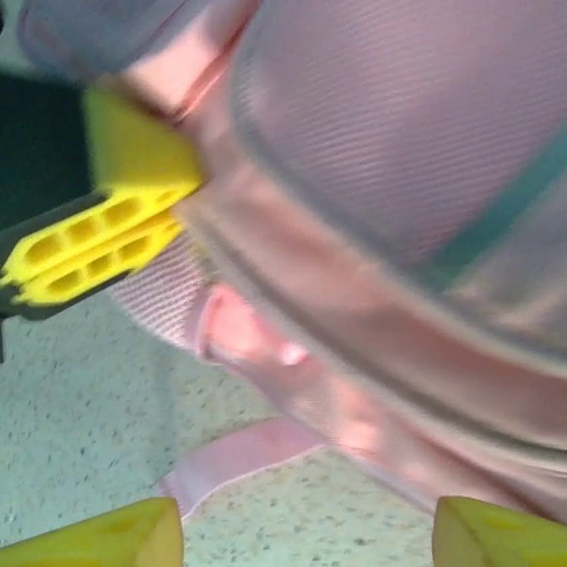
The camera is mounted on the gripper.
Operator: If this photo were printed as a transparency, would the bag at pixel column 463, row 196 appear on the left or right when viewed face-up?
Robot: Right.
Operator: Suppose the lens faces south horizontally: is the bag at pixel column 463, row 196 more to the west or east of the image centre?
Robot: West.
